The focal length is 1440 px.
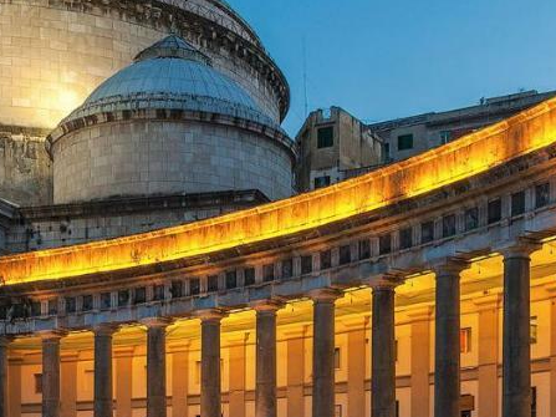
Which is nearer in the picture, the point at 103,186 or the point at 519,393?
the point at 519,393

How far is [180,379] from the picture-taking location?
2107 inches

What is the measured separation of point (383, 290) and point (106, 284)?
12.8m

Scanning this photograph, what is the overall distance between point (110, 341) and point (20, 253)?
287 inches

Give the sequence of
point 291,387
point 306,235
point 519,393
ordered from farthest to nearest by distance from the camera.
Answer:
1. point 291,387
2. point 306,235
3. point 519,393

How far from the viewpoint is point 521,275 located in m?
35.0

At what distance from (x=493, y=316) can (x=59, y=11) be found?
3064 centimetres

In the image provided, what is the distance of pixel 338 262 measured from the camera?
41.4m

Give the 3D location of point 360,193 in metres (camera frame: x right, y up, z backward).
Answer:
(2.29, 0.42, -41.37)

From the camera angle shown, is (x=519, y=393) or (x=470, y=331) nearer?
(x=519, y=393)

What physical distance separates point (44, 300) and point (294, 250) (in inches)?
476

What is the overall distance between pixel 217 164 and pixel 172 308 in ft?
51.3

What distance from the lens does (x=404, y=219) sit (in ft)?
128

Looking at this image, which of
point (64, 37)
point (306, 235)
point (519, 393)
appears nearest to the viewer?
point (519, 393)

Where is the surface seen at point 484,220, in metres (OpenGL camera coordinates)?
(5.01, -0.31, -36.23)

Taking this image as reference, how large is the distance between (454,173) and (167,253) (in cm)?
1343

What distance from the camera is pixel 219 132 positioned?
6197 centimetres

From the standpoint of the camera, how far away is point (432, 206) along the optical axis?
124 feet

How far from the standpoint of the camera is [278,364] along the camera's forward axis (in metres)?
54.2

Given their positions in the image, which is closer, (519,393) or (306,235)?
(519,393)

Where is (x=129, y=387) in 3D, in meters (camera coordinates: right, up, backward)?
(-5.72, -6.96, -55.56)

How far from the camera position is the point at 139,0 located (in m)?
70.2

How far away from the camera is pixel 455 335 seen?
37.0m
